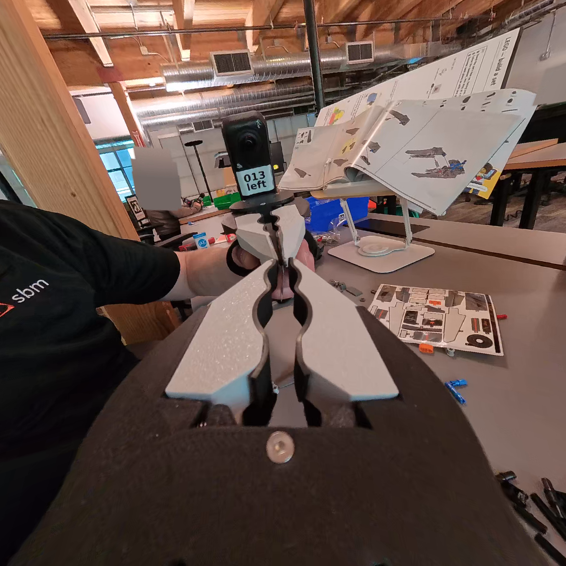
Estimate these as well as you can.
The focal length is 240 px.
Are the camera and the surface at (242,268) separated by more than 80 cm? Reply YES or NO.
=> NO
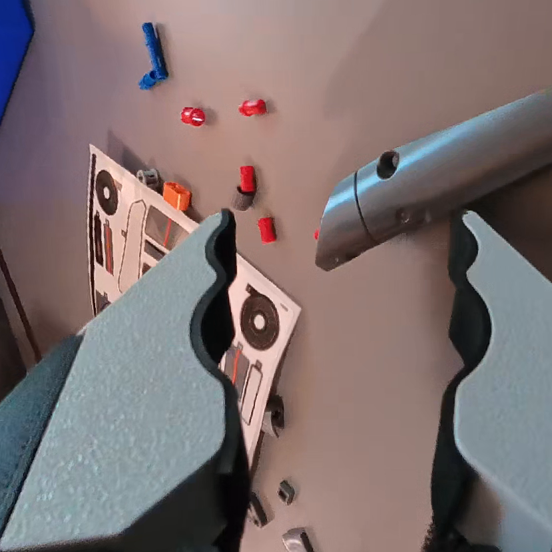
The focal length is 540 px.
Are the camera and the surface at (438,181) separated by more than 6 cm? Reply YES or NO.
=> YES
